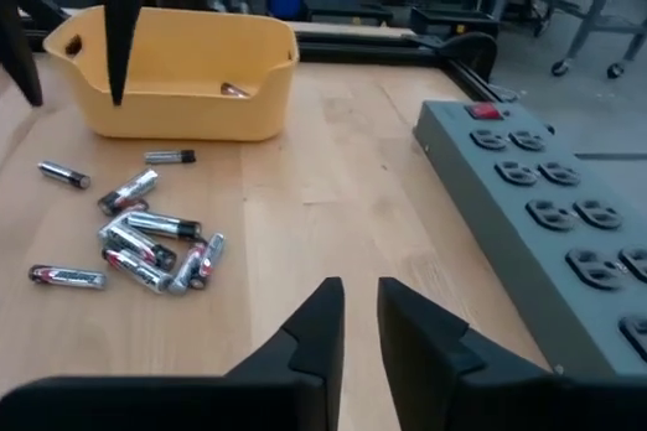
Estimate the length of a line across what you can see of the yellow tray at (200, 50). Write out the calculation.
Physical size ≈ 17.9 cm
Opposite edges: (63, 70), (292, 77)
Size in the image = √((292 - 63)² + (77 - 70)²) = 229 px
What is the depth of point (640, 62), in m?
3.542
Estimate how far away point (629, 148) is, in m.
2.312
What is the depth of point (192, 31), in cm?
41.6
